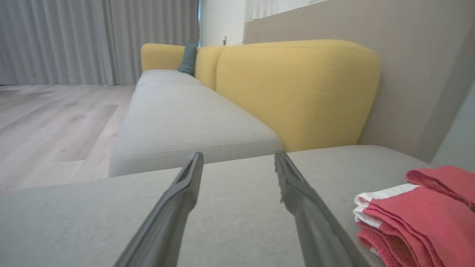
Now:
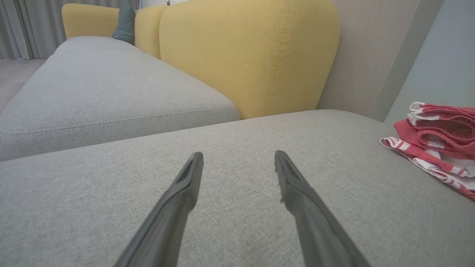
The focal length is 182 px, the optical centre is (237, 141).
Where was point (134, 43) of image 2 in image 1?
[195, 76]
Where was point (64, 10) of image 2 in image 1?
[143, 49]
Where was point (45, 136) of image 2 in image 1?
[149, 157]
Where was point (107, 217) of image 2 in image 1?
[208, 214]
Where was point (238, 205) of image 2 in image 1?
[280, 218]
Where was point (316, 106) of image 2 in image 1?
[356, 142]
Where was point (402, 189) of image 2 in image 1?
hidden
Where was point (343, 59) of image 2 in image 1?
[384, 99]
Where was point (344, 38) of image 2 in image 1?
[385, 80]
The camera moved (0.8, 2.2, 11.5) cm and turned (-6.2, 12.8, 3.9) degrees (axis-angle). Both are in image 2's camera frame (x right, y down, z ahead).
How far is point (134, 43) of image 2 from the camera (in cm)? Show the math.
Same point in image 1: (195, 76)
Lens distortion: small
With the camera's turn undone = (195, 76) rotated by (6.2, -12.8, -3.9) degrees = (140, 51)
Parallax in y = 51 - 43 = 8 px, too small to triangulate
Estimated depth ≈ 184.6 cm
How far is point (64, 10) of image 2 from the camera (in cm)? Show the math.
Same point in image 1: (143, 49)
Lens distortion: too large to triangulate
Estimated depth ≈ 176.1 cm
